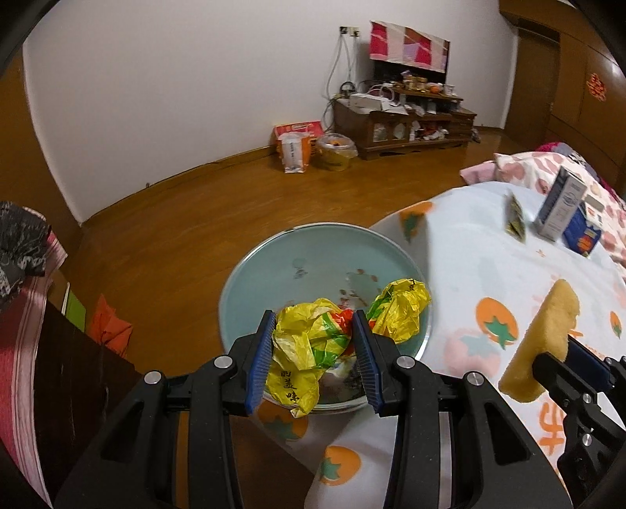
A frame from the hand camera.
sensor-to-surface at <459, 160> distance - 6.0 feet
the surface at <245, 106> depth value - 4.9 feet
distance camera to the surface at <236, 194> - 4.8 feet
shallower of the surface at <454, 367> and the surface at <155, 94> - the surface at <454, 367>
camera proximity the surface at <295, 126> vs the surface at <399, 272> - the surface at <399, 272>
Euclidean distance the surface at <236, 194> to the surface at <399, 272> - 4.6 feet
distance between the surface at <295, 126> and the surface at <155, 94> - 3.6 feet
